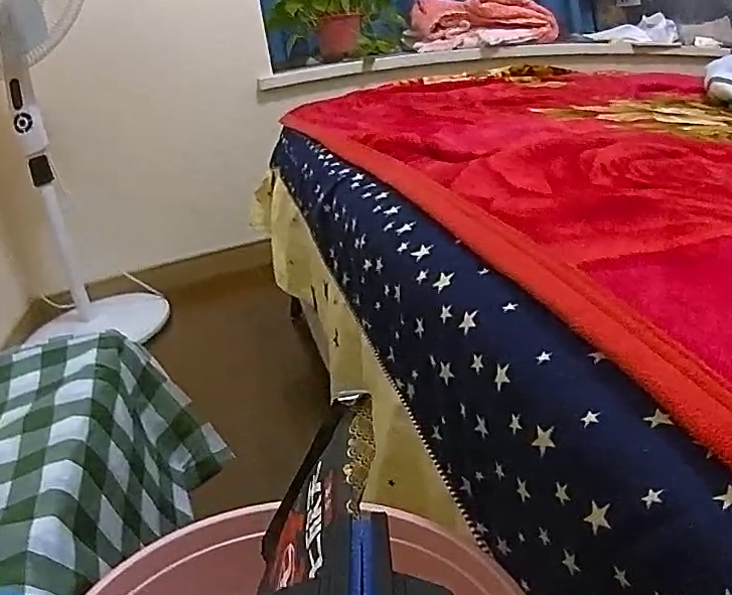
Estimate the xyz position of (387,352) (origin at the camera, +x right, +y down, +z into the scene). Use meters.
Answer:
(0.014, 0.035, 0.395)

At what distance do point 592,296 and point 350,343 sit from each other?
0.280 metres

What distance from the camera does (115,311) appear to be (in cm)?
137.7

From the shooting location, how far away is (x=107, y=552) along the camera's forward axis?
36.2 centimetres

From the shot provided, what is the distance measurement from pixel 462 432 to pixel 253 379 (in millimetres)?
921

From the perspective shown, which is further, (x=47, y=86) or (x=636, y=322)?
(x=47, y=86)

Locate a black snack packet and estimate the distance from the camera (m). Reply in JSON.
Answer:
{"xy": [317, 504], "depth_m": 0.157}

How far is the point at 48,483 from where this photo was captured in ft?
1.157

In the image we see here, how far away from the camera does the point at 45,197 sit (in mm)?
1249

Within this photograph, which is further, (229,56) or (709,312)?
(229,56)

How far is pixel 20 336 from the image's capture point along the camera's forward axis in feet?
4.493

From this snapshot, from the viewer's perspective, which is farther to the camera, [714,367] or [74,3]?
[74,3]

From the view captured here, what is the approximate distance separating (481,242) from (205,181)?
1.356m

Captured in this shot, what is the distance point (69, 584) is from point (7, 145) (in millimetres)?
1424

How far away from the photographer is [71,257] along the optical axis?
132.6 centimetres

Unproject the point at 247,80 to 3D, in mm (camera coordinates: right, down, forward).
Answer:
(-296, -559, 1490)

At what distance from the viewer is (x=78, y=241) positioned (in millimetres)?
1494

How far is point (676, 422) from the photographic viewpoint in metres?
0.168
